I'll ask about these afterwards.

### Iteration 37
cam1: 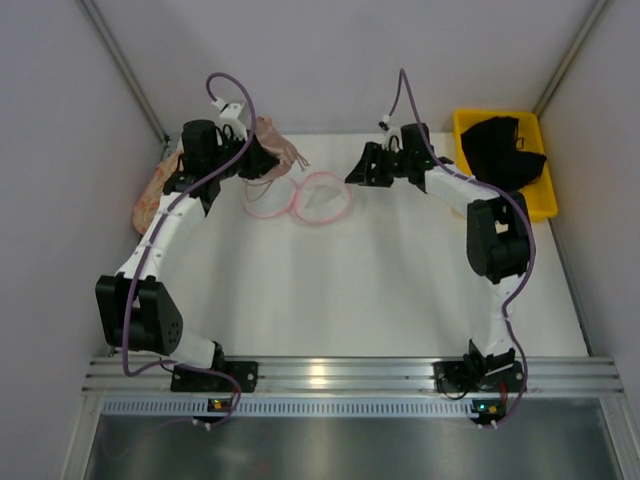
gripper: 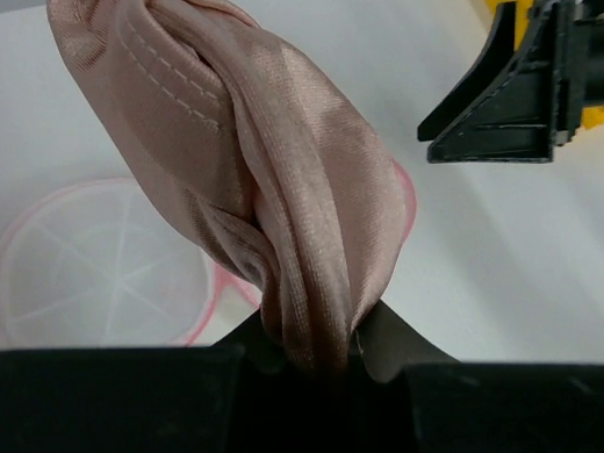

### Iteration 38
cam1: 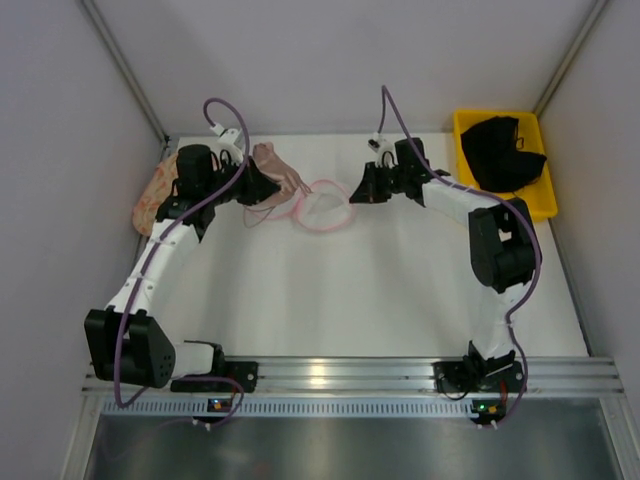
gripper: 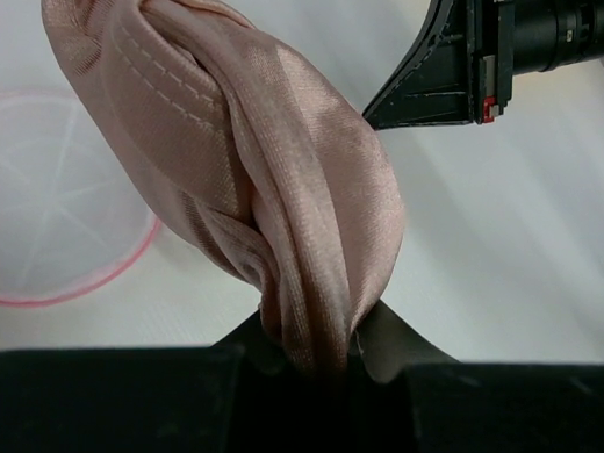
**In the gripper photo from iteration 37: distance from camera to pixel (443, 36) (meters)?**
0.545

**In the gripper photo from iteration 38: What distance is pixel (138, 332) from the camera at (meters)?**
0.343

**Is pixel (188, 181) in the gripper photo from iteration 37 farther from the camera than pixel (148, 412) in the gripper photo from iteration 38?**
yes

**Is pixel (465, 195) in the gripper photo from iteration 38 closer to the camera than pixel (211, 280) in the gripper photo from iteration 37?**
no

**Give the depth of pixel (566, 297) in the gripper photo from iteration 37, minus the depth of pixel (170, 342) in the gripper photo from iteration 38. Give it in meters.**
0.147

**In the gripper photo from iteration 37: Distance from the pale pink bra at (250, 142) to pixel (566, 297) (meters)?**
0.523

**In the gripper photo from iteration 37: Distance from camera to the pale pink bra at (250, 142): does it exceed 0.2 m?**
no

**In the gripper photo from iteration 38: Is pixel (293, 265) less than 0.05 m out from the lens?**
no

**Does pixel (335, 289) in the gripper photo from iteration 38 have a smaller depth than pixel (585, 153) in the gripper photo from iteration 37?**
yes

